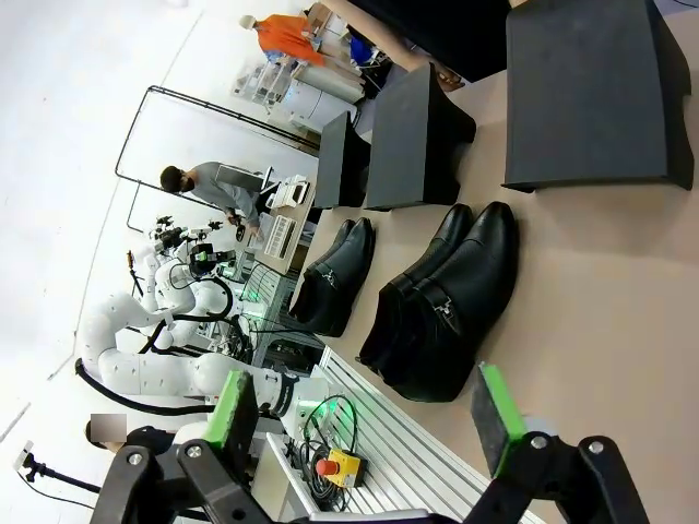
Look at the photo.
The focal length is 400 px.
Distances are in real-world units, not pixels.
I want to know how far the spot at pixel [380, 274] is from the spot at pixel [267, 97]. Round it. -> I get 17 feet.
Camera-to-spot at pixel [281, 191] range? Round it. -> The depth is 9 feet.
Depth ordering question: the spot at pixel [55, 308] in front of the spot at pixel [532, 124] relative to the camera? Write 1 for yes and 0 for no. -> 0
